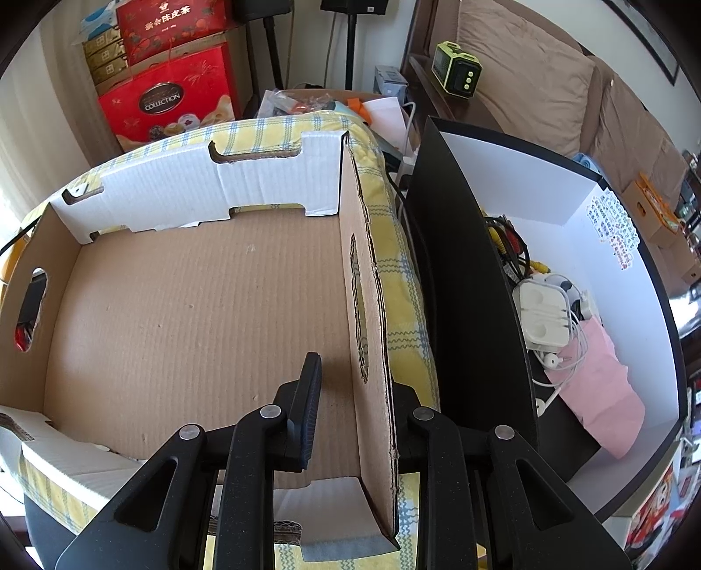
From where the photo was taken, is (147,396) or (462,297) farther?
(462,297)

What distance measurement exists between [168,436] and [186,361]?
0.147 feet

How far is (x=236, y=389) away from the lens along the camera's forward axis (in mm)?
123

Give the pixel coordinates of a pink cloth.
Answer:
[591, 386]

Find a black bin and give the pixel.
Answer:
(460,285)

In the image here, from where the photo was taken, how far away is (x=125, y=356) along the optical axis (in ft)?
0.404

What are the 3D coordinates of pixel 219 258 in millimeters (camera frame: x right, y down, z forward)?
(-79, -21, 158)

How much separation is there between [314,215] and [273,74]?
769 mm

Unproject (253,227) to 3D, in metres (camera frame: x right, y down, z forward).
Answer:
(-0.061, -0.043, 0.170)

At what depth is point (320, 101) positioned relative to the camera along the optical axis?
52.3 cm

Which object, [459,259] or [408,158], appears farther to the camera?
[408,158]

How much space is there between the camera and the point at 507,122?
516 mm

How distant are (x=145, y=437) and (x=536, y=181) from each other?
0.434 meters

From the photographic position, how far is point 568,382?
168mm

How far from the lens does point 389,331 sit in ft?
0.473

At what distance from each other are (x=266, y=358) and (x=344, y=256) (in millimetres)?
71

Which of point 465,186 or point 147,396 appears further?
point 465,186

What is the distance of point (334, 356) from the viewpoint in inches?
5.30

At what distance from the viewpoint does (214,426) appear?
11.3 cm
